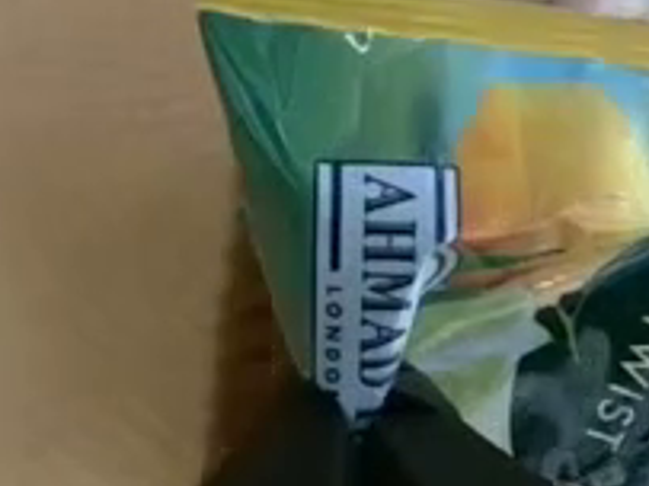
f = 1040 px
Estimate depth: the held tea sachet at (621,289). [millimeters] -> About 114 millimeters.
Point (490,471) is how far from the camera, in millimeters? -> About 81 millimeters.
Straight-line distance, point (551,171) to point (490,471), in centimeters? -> About 3.9 centimeters.
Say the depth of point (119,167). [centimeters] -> About 16.6 centimeters.
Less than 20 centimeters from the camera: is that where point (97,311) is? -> Yes.
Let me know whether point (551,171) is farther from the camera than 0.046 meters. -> Yes.
